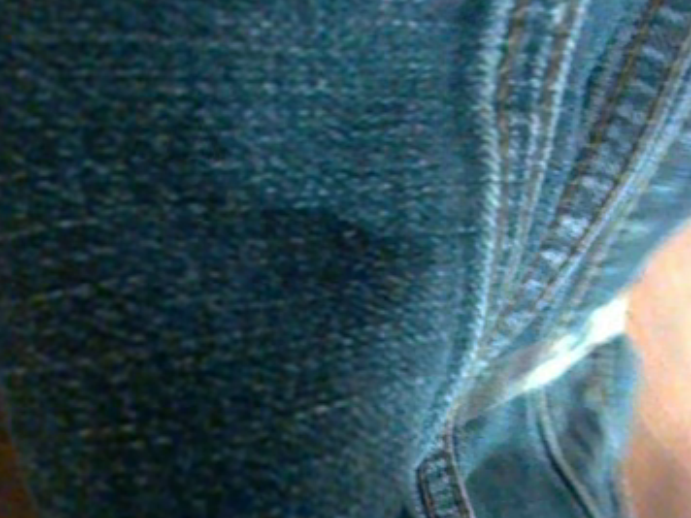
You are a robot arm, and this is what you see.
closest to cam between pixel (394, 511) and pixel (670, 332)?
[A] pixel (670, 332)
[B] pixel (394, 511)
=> B
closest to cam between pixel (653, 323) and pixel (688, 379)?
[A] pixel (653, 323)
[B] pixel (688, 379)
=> A
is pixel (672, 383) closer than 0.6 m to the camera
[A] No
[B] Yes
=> B
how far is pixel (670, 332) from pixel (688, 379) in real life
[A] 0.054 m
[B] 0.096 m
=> A
